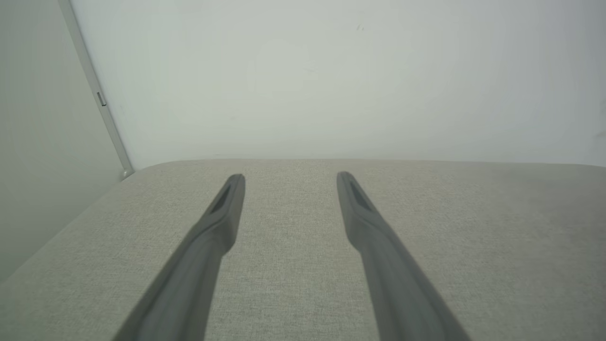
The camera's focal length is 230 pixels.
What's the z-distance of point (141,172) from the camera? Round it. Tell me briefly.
About 48cm from the camera.

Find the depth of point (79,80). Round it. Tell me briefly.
Estimated at 53cm.

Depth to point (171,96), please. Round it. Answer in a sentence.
It's 61cm away.

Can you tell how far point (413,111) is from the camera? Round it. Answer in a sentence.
The depth is 60cm.

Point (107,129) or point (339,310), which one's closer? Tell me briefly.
Point (339,310).

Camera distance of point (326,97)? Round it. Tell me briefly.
About 59cm.

